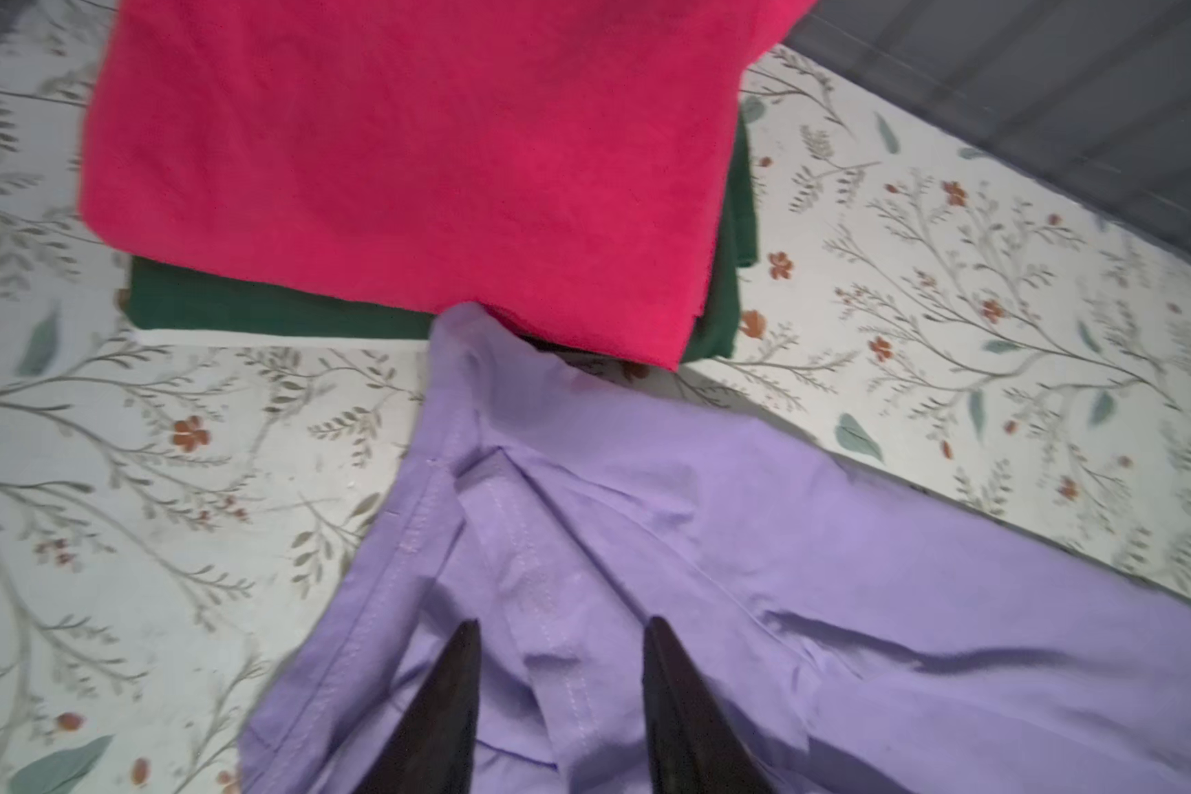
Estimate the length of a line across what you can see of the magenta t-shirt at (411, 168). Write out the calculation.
Real span ≈ 26.0 cm
Opposite edges: (82, 168), (750, 168)
Apparent span = 750 − 82 = 668 px
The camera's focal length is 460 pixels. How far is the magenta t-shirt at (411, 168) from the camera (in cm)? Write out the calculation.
Distance = focal length × real span / apparent span = 460 × 26.0 / 668 = 17.9 cm
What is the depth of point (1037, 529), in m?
0.27
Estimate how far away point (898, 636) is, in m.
0.24
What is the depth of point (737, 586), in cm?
22.7
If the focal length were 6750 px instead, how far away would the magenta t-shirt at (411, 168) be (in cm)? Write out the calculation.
Distance = focal length × real span / apparent span = 6750 × 26.0 / 668 = 262.7 cm
